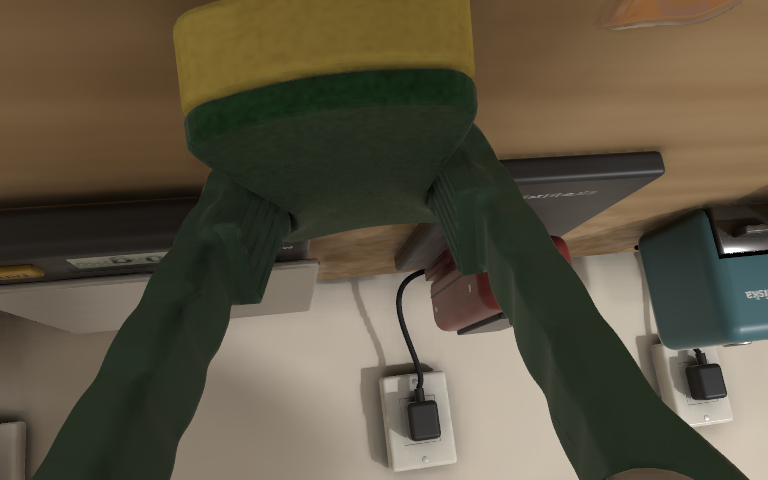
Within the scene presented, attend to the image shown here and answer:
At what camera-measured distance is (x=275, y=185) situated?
5.88 inches

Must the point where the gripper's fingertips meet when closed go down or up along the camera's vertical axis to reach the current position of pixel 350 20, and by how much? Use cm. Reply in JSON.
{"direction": "up", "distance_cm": 2.7}

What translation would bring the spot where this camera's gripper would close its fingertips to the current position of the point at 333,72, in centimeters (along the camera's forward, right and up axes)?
(-5.4, -0.1, 1.6)

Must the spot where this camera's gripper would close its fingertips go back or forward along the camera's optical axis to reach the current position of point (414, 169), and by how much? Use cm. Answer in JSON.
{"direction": "back", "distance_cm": 2.5}

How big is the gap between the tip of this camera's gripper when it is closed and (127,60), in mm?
91

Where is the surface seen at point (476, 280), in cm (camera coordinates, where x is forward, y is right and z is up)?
(40.0, 6.2, -2.7)

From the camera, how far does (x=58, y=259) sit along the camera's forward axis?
306mm

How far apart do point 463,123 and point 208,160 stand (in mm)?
56

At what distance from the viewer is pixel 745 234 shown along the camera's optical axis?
0.475 metres

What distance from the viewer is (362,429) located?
0.599m

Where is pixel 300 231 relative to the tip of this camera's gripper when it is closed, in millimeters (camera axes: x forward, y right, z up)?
(19, -18, -15)

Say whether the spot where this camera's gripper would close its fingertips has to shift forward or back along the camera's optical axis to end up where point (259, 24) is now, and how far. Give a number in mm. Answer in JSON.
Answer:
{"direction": "back", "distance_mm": 51}

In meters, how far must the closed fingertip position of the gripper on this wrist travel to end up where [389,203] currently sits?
0.015

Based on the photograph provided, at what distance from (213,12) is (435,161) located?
60 mm

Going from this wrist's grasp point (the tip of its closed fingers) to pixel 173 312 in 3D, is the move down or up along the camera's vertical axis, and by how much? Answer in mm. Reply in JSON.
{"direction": "down", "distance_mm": 33}

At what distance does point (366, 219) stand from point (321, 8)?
0.087 meters

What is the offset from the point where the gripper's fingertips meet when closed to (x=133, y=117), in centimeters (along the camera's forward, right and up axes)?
(6.1, -9.1, 3.1)

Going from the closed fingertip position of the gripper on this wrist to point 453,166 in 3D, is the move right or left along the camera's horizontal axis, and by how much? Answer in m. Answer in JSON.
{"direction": "right", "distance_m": 0.026}

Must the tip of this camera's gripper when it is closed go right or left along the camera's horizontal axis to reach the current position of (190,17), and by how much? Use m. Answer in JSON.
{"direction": "left", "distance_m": 0.032}

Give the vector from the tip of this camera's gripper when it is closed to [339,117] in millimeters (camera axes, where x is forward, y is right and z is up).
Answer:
(-53, 0, 7)
